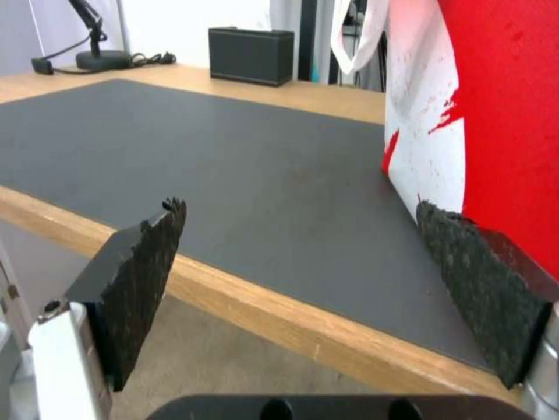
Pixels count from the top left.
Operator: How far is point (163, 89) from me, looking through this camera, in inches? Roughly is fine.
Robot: 25 inches, roughly.
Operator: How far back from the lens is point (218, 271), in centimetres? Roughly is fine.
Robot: About 24 centimetres.
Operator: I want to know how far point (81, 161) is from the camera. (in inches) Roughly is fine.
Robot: 14 inches or so.
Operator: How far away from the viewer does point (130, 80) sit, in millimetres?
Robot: It's 722 millimetres away.
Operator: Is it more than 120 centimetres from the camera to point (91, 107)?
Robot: No
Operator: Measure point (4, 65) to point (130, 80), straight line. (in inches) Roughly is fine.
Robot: 24 inches
